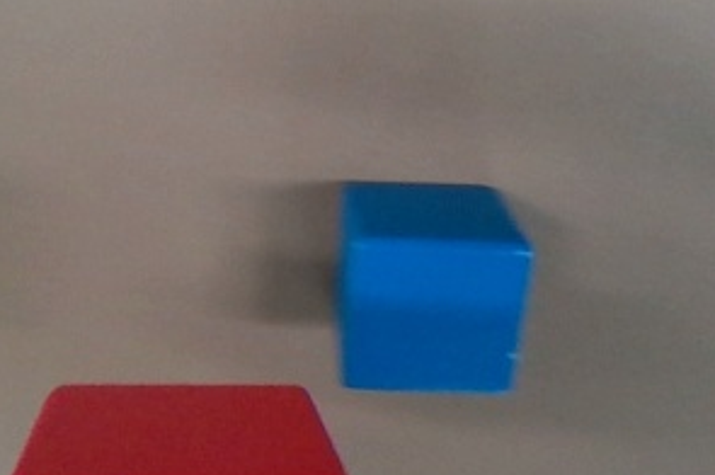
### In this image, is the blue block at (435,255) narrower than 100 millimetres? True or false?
True

